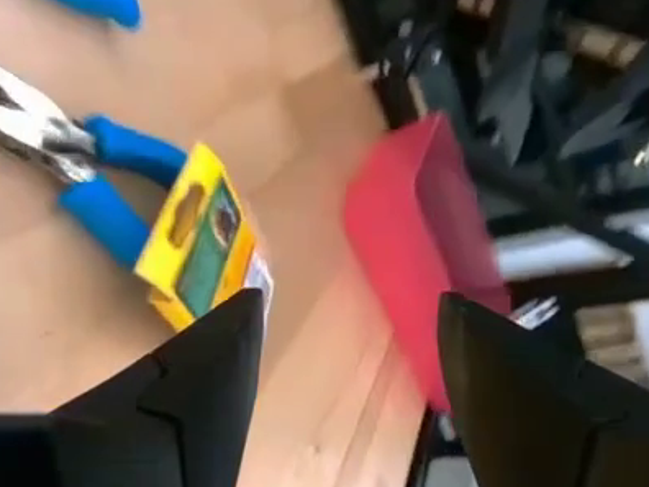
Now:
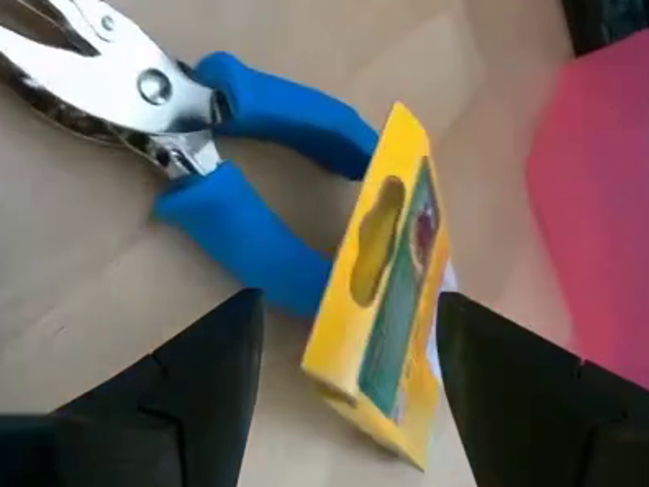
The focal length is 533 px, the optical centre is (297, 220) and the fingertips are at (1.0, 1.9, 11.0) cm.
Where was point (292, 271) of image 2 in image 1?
[139, 240]
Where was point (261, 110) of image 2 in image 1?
[122, 149]
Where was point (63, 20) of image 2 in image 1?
[7, 94]
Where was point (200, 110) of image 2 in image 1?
[85, 146]
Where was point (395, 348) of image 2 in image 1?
[205, 284]
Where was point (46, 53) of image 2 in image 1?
out of view
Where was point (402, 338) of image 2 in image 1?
[212, 282]
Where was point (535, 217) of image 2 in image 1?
[351, 242]
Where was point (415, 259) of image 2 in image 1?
[218, 236]
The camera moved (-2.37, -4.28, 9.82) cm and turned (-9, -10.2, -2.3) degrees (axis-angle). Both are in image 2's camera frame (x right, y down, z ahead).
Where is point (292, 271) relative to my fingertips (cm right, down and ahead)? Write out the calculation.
Same point in image 1: (139, 240)
Lens distortion: small
Corrected for the turn = (139, 240) rotated by (9, 10.2, 2.3) degrees = (238, 152)
Disparity in y = 152 − 271 = -119 px
Pixels from centre = 152 − 220 = -68 px
Depth = (focal length × move down − pixels from centre × move ahead) ÷ disparity = (533 × (-4.28) − (-68) × 9.82) ÷ (-119) = (-2281.24 − (-667.76)) ÷ (-119) = -1613.48 ÷ (-119) = 13.6 cm
Right of the camera = (x − centre x) × depth ÷ focal length = (292 − 297) × 13.6 ÷ 533 = -0.1 cm
Down from the camera = (y − centre y) × depth ÷ focal length = (271 − 220) × 13.6 ÷ 533 = 1.3 cm
From the fingertips = (right, down, depth) − fingertips = (-0.1, 1.3, 13.6) − (1.0, 1.9, 11.0) = (-1.1, -0.6, 2.6) cm
Between the fingers? no
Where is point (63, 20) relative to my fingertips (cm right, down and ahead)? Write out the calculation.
Same point in image 1: (7, 94)
Lens distortion: small
Corrected for the turn = (7, 94) rotated by (9, 10.2, 2.3) degrees = (116, 5)
Disparity in x = 116 − 63 = 53 px
Pixels from centre = 116 − 297 = -181 px
Depth = (focal length × move right − pixels from centre × move ahead) ÷ disparity = (533 × (-2.37) − (-181) × 9.82) ÷ 53 = (-1263.21 − (-1777.42)) ÷ 53 = 514.21 ÷ 53 = 9.7 cm
Right of the camera = (x − centre x) × depth ÷ focal length = (63 − 297) × 9.7 ÷ 533 = -4.3 cm
Down from the camera = (y − centre y) × depth ÷ focal length = (20 − 220) × 9.7 ÷ 533 = -3.6 cm
From the fingertips = (right, down, depth) − fingertips = (-4.3, -3.6, 9.7) − (1.0, 1.9, 11.0) = (-5.3, -5.5, -1.3) cm
Between the fingers? no
